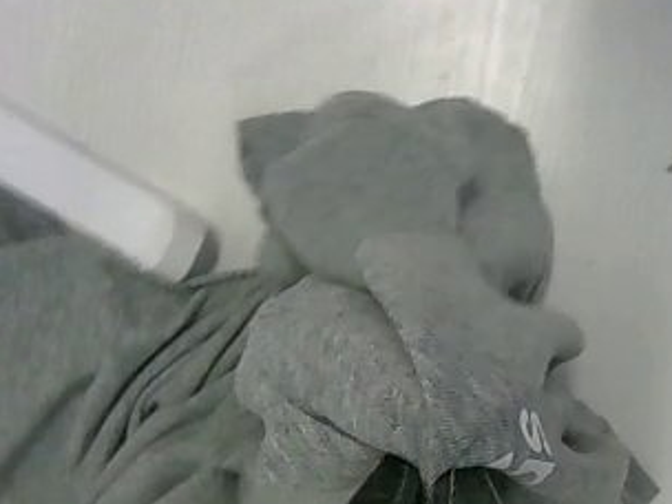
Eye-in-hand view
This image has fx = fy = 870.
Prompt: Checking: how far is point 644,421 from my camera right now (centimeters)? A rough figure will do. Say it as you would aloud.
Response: Thirty-six centimetres

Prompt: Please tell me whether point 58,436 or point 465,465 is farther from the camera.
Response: Point 58,436

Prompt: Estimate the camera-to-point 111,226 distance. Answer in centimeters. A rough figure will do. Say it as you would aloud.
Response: Thirty-eight centimetres

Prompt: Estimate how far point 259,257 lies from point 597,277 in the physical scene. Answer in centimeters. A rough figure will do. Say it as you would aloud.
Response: Fifteen centimetres

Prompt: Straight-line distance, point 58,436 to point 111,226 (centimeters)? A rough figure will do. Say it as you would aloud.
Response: Ten centimetres

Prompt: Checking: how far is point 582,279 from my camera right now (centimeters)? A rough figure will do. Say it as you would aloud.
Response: Thirty-seven centimetres

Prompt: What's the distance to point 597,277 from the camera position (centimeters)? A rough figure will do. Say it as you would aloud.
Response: Thirty-six centimetres

